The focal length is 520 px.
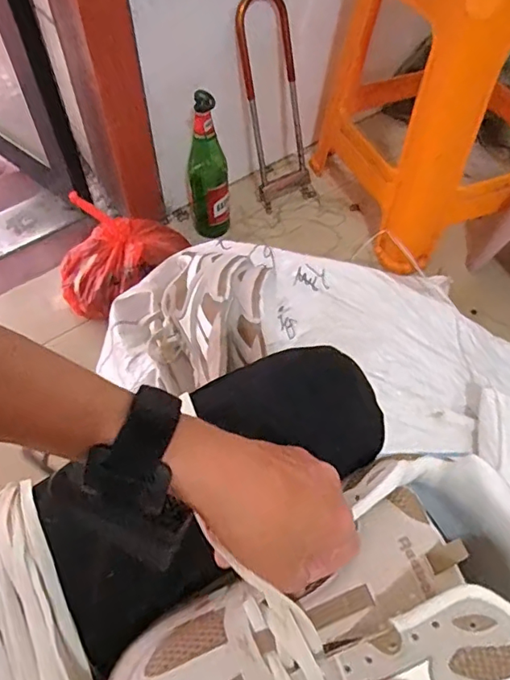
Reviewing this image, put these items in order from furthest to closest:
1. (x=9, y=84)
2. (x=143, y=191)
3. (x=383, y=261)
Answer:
1. (x=9, y=84)
2. (x=143, y=191)
3. (x=383, y=261)

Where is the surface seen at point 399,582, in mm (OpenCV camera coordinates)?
(78, 131, 305)

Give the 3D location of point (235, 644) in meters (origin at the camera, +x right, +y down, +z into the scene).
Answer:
(-0.011, 0.158, 0.291)

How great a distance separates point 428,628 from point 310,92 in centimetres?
104.6

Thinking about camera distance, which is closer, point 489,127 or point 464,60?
point 464,60

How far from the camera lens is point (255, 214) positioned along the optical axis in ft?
3.310

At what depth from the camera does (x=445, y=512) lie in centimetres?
38.2

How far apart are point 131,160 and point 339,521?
36.60 inches

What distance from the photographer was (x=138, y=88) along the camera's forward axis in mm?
892

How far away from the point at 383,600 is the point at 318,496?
8.3 cm

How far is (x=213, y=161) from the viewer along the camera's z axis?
86.8cm

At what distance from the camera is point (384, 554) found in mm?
312

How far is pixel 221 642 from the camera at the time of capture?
0.959 feet

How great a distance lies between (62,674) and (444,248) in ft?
2.973

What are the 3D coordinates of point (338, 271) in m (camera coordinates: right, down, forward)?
(0.127, -0.107, 0.796)

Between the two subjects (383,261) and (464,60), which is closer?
(464,60)

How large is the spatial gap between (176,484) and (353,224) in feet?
2.832

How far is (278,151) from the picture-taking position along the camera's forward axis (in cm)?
108.7

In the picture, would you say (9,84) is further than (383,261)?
Yes

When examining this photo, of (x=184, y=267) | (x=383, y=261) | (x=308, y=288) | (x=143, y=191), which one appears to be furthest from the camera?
(x=143, y=191)

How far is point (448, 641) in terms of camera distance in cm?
28.0

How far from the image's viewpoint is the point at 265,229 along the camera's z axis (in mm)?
997

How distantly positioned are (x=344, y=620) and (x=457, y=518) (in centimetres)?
12.4
